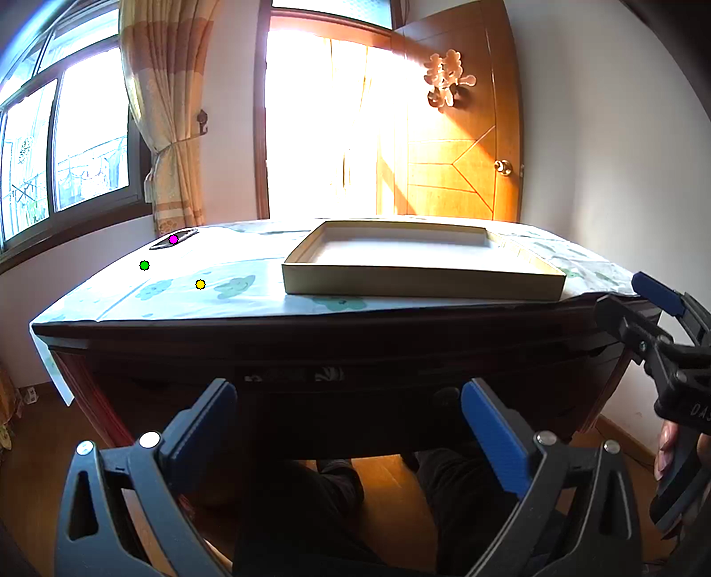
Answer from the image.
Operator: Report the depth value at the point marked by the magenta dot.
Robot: 0.532m, roughly.
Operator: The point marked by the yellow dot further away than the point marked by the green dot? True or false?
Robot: false
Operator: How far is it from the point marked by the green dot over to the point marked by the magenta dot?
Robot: Close to 0.186m.
